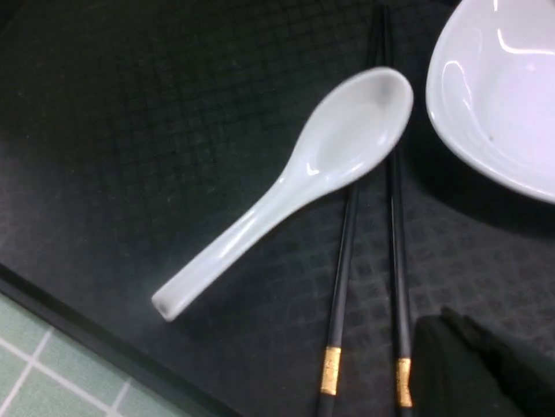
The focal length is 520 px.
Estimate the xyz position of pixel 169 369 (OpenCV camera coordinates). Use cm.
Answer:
(-5.1, 7.6, 24.6)

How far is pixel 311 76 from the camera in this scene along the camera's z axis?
30.6cm

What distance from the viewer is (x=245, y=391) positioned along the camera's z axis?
9.45 inches

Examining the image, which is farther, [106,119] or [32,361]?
[106,119]

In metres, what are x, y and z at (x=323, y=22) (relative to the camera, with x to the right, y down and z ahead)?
(0.028, -0.112, 0.320)

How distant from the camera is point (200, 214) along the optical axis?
277mm

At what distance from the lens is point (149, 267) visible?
267 mm

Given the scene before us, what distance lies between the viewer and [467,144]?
0.833ft

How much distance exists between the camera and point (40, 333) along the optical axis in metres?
0.259

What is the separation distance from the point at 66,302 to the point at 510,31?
272 mm

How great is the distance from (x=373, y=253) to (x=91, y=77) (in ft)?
0.651

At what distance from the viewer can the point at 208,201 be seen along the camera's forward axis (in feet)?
0.918

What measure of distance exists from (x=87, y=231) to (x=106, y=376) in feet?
0.251

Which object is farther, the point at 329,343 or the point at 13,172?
the point at 13,172

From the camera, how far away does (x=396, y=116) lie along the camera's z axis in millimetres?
268

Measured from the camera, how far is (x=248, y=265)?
26.4 centimetres

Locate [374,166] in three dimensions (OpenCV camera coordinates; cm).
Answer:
(5.1, -2.2, 28.1)

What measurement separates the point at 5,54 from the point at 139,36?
87mm

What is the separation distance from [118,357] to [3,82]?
192 millimetres

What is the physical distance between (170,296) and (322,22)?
0.611 ft
